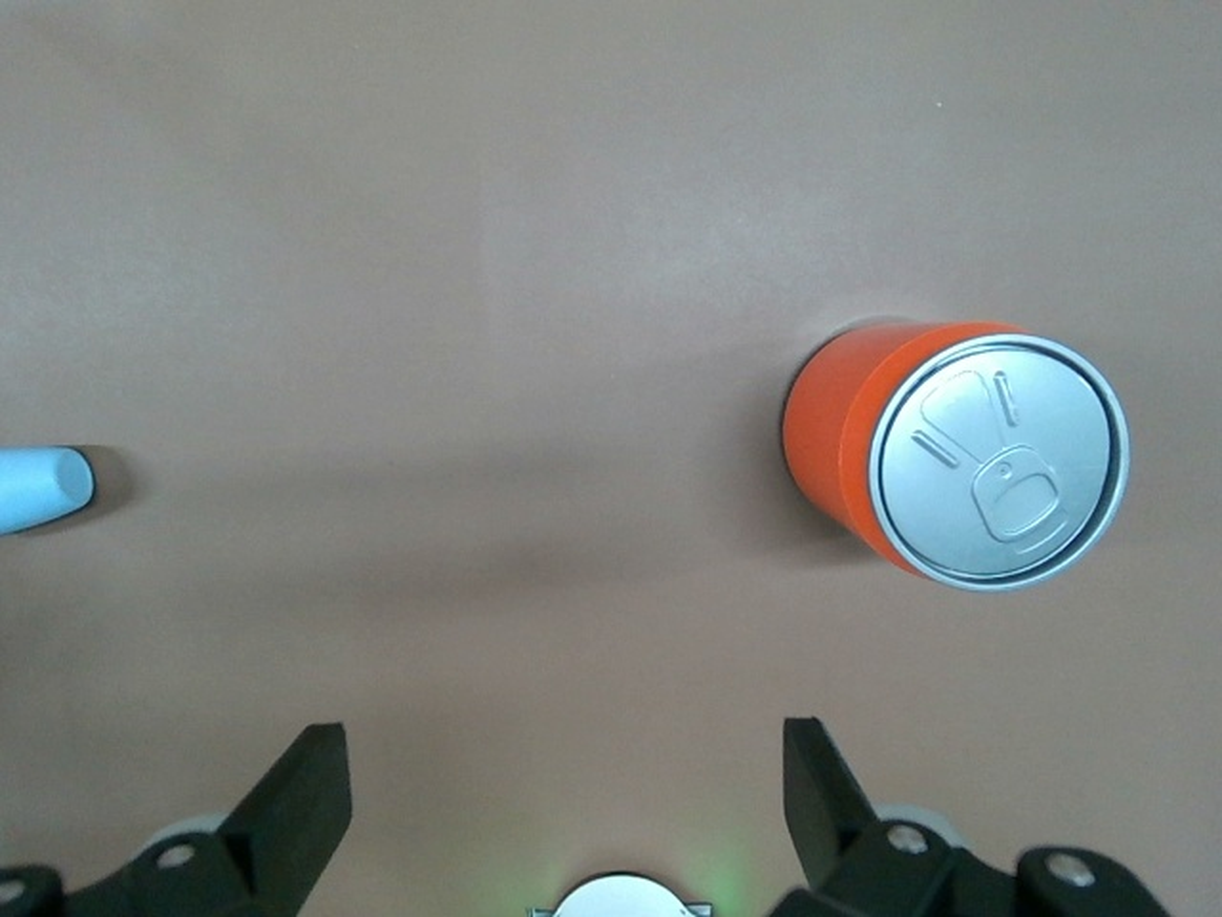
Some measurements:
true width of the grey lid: 163 mm
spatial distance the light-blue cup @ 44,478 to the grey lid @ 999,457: 735 mm
